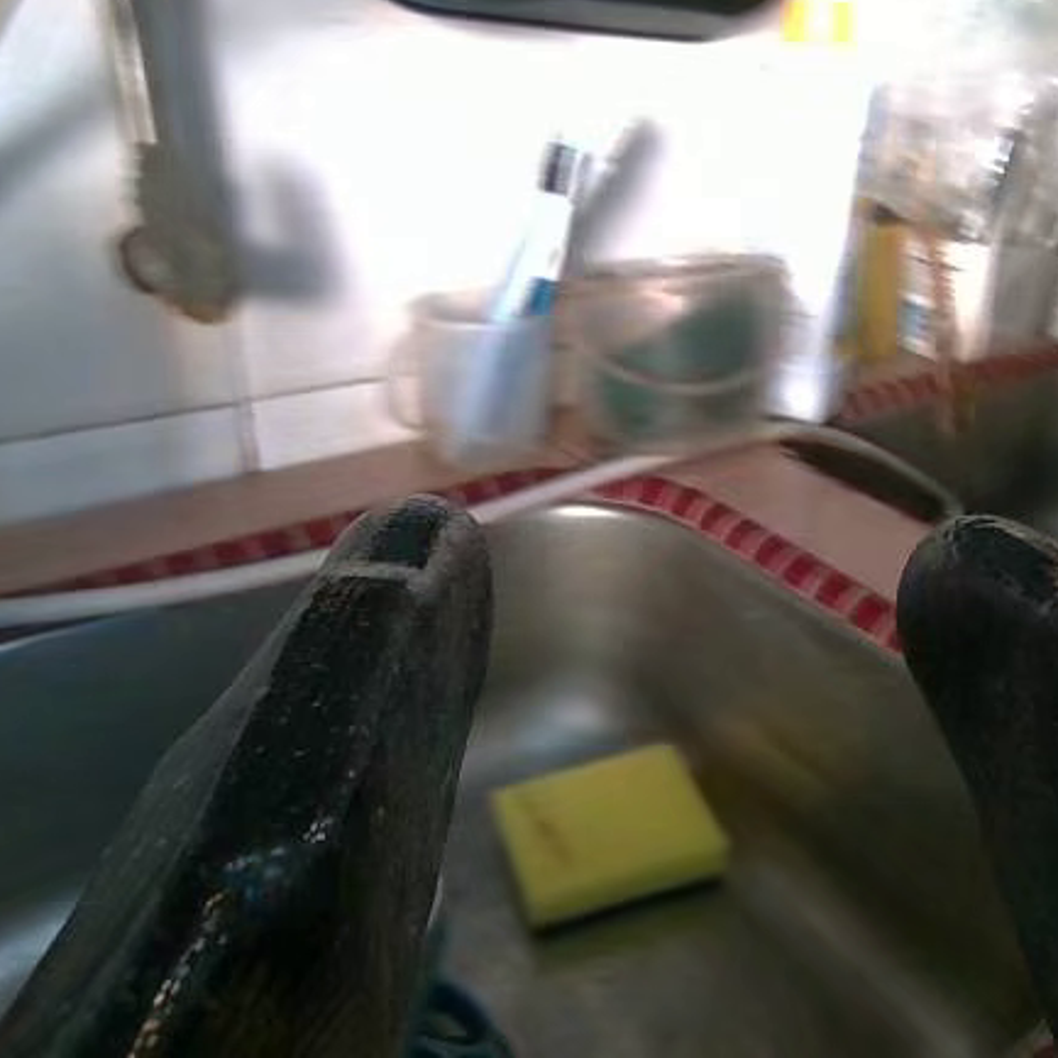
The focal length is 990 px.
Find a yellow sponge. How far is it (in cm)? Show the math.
Pixel: (609, 831)
Edges: (512, 861), (705, 804)
Span in the image = √((705 - 512)² + (861 - 804)²) = 201 px
Physical span ≈ 9.4 cm
Distance from the camera = focal length × physical span / span in the image = 990 × 9.4 / 201 = 46.3 cm
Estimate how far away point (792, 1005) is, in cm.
40.6
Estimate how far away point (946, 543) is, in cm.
10.0
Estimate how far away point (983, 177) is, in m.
0.613
